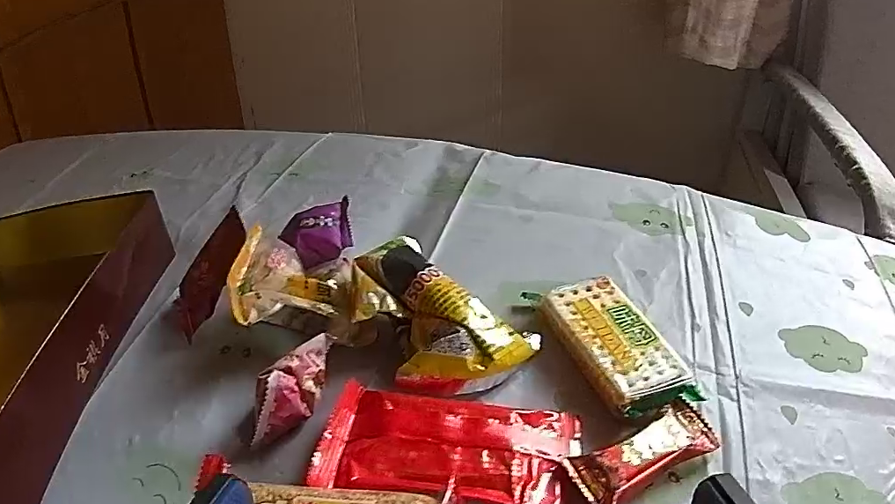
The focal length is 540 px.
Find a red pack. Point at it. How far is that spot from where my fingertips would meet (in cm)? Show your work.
Where the fingertips would meet: at (475, 466), depth ~ 12.9 cm
Red pack: at (500, 455), depth ~ 22.9 cm
Forward = object depth - fingertip depth = 22.9 - 12.9 = 10.0 cm
Right of the fingertips ~ 1.1 cm
Down from the fingertips ~ 2.3 cm
Distance = sqrt(forward**2 + right**2 + down**2) = sqrt(10.0**2 + 1.1**2 + 2.3**2) = 10.3 cm
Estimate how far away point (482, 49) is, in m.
1.226
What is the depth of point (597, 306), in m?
0.298
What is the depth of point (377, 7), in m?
1.205
